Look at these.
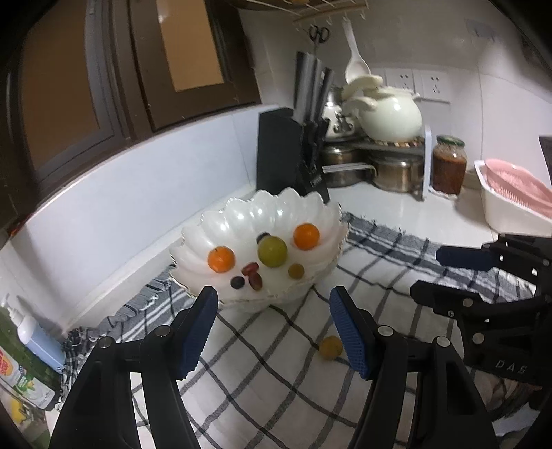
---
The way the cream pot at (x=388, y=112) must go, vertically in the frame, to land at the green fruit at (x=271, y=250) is down.
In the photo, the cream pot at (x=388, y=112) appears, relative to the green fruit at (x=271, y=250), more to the right.
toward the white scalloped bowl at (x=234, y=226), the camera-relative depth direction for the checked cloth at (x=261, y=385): farther
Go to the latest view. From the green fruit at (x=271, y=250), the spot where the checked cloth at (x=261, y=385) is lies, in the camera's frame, 1.0 centimeters left, 14.0 centimeters down and 12.8 centimeters back.
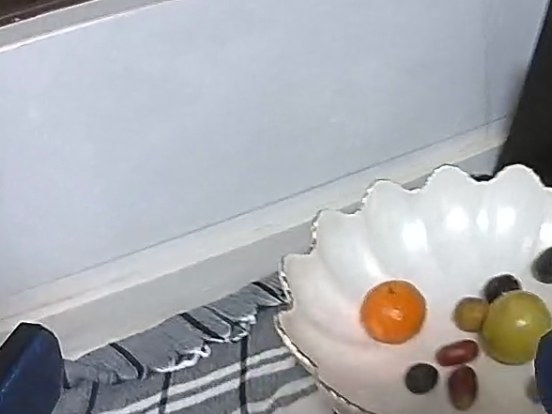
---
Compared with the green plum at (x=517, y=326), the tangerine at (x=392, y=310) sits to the left in the photo.
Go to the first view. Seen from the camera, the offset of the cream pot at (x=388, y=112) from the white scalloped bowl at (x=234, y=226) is 31.4 centimeters right, 23.4 centimeters up and 8.1 centimeters back.
